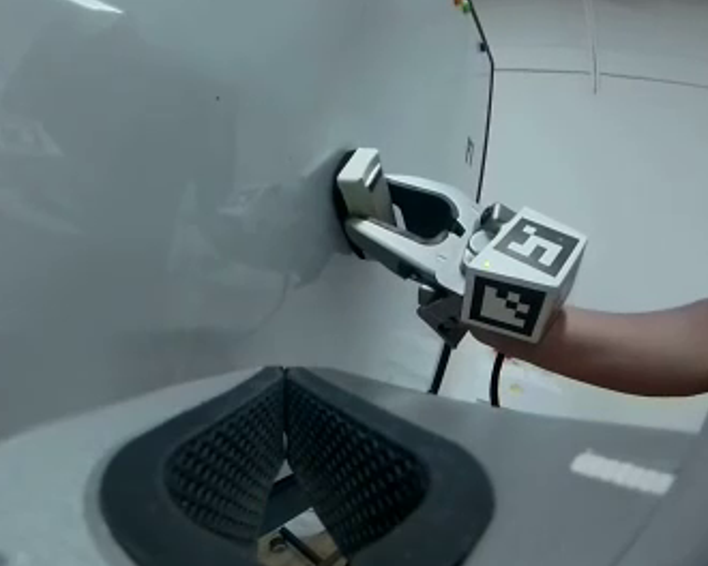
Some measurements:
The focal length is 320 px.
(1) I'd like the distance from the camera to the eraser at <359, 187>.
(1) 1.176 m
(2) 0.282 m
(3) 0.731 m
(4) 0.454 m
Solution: 2
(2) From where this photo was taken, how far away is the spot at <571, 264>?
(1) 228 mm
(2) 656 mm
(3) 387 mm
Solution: 1
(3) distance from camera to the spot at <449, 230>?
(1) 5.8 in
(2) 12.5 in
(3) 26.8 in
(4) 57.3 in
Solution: 2
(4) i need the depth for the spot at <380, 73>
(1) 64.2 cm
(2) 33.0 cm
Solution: 2
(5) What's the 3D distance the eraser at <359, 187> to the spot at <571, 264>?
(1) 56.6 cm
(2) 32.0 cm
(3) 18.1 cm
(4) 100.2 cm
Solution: 3
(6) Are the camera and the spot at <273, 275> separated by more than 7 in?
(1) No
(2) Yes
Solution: 2
